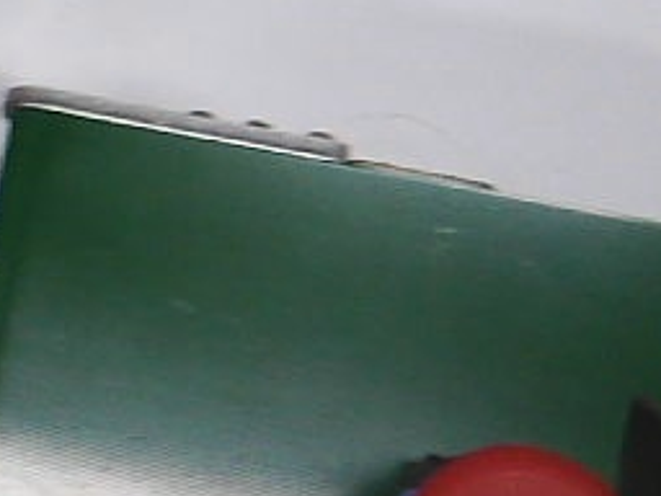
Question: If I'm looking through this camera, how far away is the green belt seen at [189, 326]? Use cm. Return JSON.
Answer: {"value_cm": 27.4}

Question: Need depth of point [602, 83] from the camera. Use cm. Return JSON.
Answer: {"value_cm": 37.0}

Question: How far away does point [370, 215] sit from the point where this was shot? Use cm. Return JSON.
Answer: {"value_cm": 28.3}

